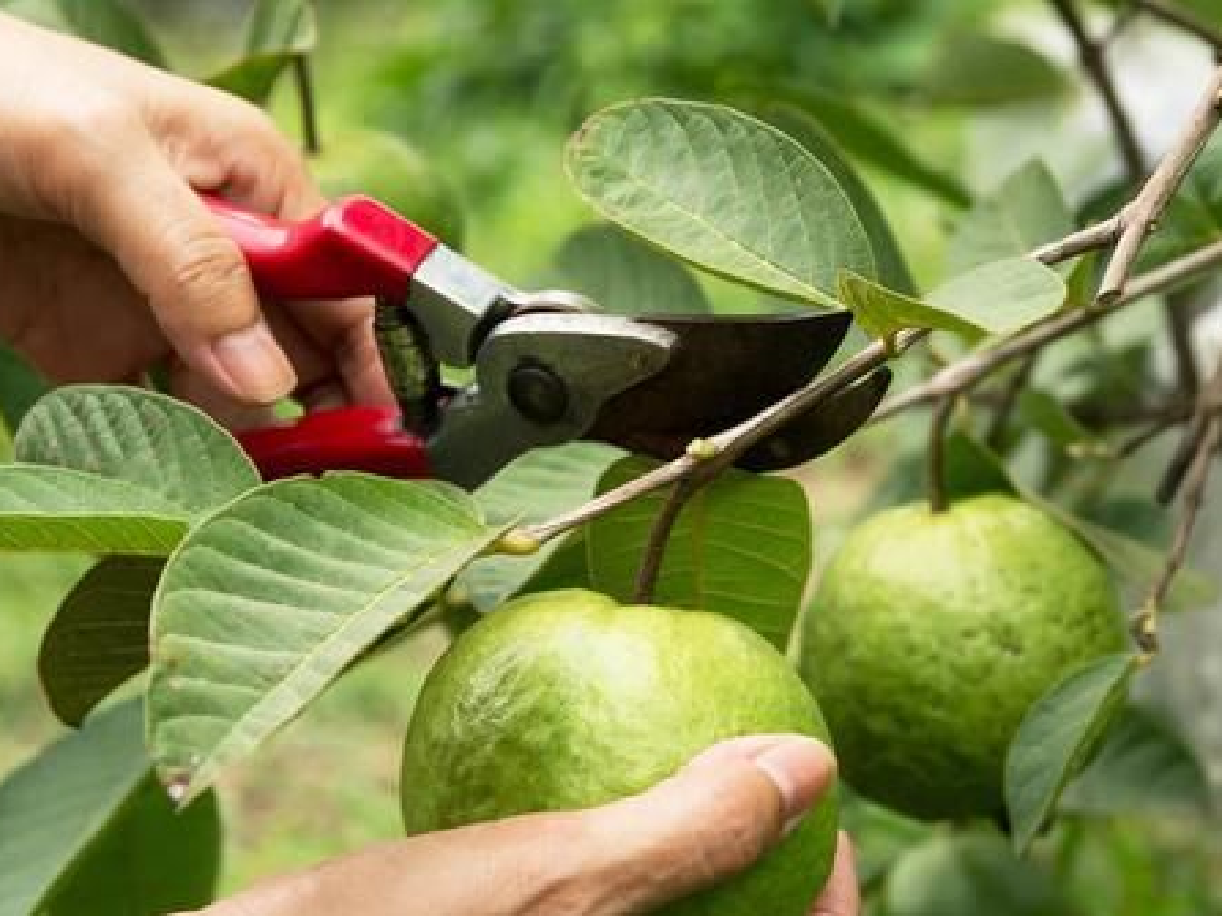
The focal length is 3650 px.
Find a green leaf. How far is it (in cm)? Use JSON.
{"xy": [1, 520], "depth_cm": 71.2}
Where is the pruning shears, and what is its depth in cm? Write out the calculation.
Location: (526, 362)
Edges: (258, 285), (870, 411)
Size in pixels = √((870 − 258)² + (411 − 285)²) = 625 px
True size ≈ 14.5 cm
Distance from the camera = focal length × true size ÷ size in pixels = 3650 × 14.5 ÷ 625 = 84.7 cm
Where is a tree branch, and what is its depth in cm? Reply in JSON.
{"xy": [796, 403], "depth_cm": 77.6}
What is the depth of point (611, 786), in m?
0.745
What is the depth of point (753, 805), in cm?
72.4
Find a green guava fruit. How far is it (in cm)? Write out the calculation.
Location: (611, 745)
Edges: (446, 652), (829, 870)
Size in pixels = √((829 − 446)² + (870 − 652)²) = 441 px
True size ≈ 9.1 cm
Distance from the camera = focal length × true size ÷ size in pixels = 3650 × 9.1 ÷ 441 = 75.3 cm
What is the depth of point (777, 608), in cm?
84.8
